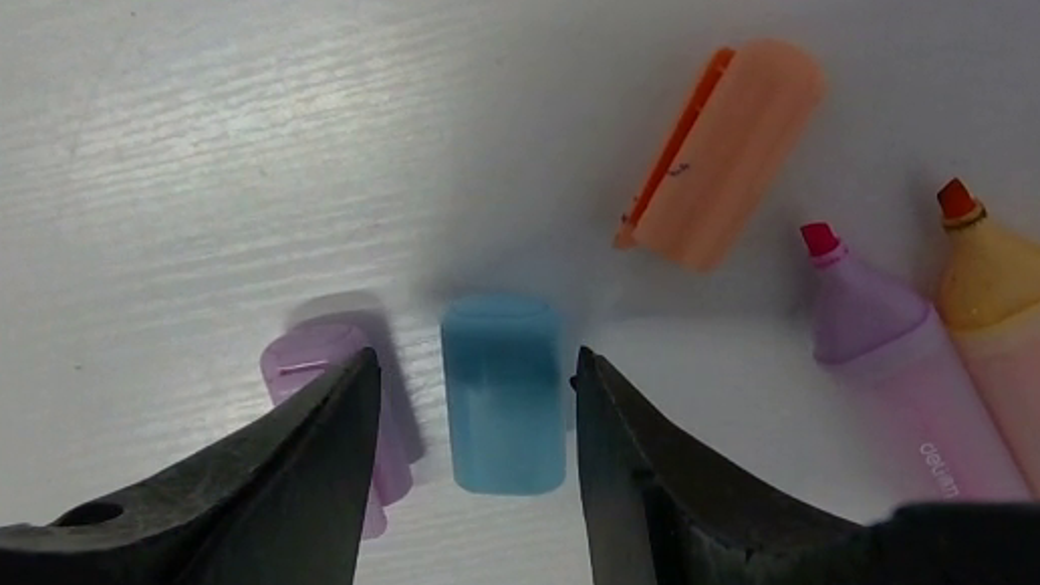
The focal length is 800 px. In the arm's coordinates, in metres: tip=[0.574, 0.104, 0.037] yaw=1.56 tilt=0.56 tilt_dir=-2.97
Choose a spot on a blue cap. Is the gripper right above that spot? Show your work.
Blue cap: pixel (500, 337)
Where the gripper would land: (476, 363)
Gap right in the picture ≈ 0.005 m
Gap up in the picture ≈ 0.005 m
Picture right, in the arm's axes = (cos(yaw), sin(yaw)) = (cos(1.56), sin(1.56)) = (0.011, 1.000)
Picture up, in the arm's axes = (-sin(yaw), cos(yaw)) = (-1.000, 0.011)
Move = gap right · picture right + gap up · picture up = 0.005 · (0.011, 1.000) + 0.005 · (-1.000, 0.011) = (-0.005, 0.005) m
Target = tip + move = (0.574, 0.104) + (-0.005, 0.005) = (0.569, 0.109) m
Distance to move = √((-0.005)² + 0.005²) = 0.007 m
Lined up (within 0.02 m)? 0.007 < 0.02, so yes
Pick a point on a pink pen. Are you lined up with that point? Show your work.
Pink pen: pixel (881, 341)
Where the gripper would land: (476, 363)
Gap right in the picture ≈ 0.075 m
Gap up in the picture ≈ 0.005 m
Picture right, in the arm's axes = (cos(yaw), sin(yaw)) = (cos(1.56), sin(1.56)) = (0.011, 1.000)
Picture up, in the arm's axes = (-sin(yaw), cos(yaw)) = (-1.000, 0.011)
Move = gap right · picture right + gap up · picture up = 0.075 · (0.011, 1.000) + 0.005 · (-1.000, 0.011) = (-0.004, 0.075) m
Target = tip + move = (0.574, 0.104) + (-0.004, 0.075) = (0.570, 0.179) m
Distance to move = √((-0.004)² + 0.075²) = 0.075 m
Lined up (within 0.02 m)? 0.075 ≥ 0.02, so no
